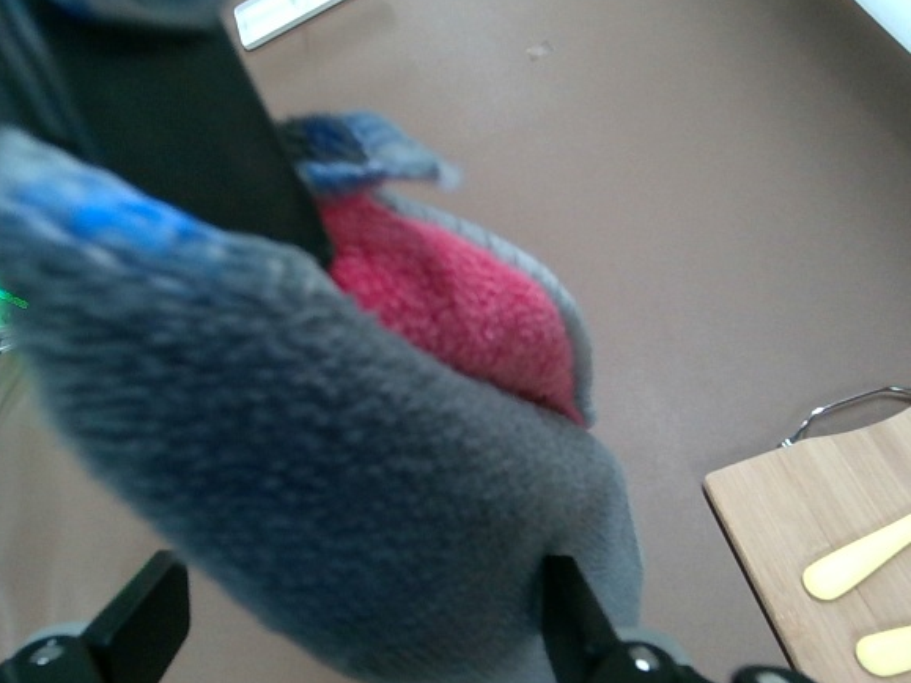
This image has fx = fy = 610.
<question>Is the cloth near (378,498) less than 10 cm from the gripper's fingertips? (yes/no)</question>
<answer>yes</answer>
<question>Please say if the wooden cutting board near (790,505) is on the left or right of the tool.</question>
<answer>right</answer>
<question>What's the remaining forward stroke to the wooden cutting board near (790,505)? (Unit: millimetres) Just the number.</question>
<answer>251</answer>
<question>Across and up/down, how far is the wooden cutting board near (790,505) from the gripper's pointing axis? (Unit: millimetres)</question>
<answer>right by 281, down by 82</answer>
